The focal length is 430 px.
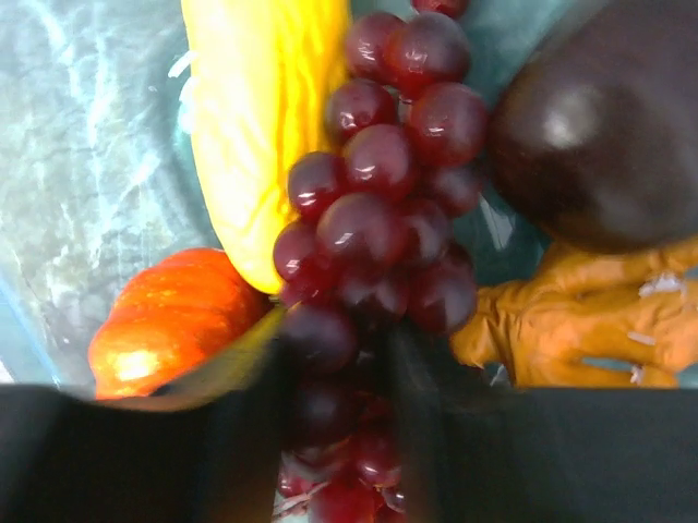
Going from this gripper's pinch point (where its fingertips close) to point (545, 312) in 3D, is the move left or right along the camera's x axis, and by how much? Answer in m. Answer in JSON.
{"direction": "right", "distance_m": 0.065}

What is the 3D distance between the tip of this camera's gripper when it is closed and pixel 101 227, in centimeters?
15.0

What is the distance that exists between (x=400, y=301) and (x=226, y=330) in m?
0.061

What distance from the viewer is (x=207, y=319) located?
136 mm

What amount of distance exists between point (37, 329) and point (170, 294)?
0.192 m

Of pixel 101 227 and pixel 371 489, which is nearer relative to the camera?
pixel 371 489

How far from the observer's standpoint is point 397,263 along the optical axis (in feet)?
0.363

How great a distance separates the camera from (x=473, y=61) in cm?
14.3

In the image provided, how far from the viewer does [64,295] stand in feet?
0.815

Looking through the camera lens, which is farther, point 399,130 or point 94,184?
point 94,184

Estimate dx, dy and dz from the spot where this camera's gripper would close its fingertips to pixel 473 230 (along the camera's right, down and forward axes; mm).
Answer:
(49, -29, 12)

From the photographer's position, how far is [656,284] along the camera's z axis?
0.128 m

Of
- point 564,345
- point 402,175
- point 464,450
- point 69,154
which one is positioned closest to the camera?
point 464,450

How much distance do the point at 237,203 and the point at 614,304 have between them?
11.9 centimetres

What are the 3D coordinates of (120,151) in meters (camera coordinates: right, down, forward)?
(-0.112, -0.051, 0.200)

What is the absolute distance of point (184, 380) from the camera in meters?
0.081

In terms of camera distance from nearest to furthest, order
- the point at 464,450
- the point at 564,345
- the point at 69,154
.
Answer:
the point at 464,450 < the point at 564,345 < the point at 69,154

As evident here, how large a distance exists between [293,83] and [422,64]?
1.37 inches

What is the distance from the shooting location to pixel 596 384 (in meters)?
0.129

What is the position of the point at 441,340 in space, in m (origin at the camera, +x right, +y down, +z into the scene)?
(0.022, 0.021, 0.112)

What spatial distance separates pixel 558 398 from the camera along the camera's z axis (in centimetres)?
3.3

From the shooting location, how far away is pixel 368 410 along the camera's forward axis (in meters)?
0.116

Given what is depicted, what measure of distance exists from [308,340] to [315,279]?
0.017 meters

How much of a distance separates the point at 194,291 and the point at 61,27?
0.465 feet

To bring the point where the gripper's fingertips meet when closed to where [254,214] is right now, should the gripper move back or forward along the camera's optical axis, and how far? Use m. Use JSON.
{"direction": "back", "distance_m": 0.024}

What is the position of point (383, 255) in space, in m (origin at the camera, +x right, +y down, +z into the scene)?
(0.006, -0.001, 0.106)

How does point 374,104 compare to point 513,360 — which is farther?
point 513,360
